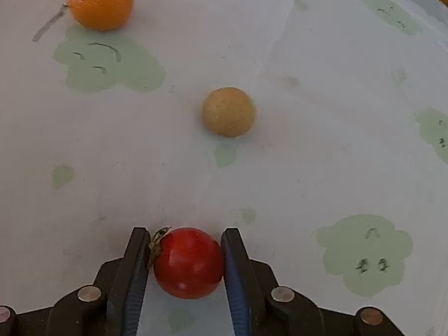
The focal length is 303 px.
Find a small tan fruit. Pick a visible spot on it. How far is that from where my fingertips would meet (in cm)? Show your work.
Where the fingertips would meet: at (188, 238), depth ≈ 12.9 cm
Small tan fruit: at (229, 111), depth ≈ 13.6 cm
Ahead = object depth - fingertip depth = 13.6 - 12.9 = 0.7 cm
Right of the fingertips ≈ 1.9 cm
Down from the fingertips ≈ -5.6 cm
Total distance = √(ahead² + right² + down²) = √(0.7² + 1.9² + (-5.6)²) = 6.0 cm
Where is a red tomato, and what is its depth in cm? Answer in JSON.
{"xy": [189, 269], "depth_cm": 10.7}
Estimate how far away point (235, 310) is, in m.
0.088
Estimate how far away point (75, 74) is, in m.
0.154
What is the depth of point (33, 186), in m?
0.132
